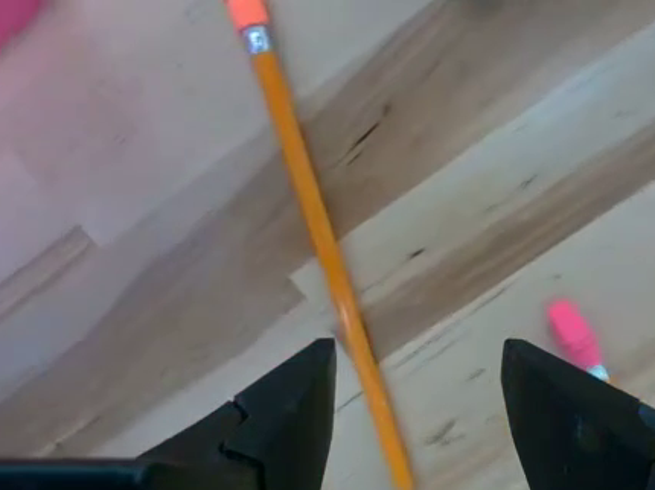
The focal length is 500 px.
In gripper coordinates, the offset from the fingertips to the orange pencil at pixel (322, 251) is 3.1cm to the left, 0.6cm up and 6.5cm forward.
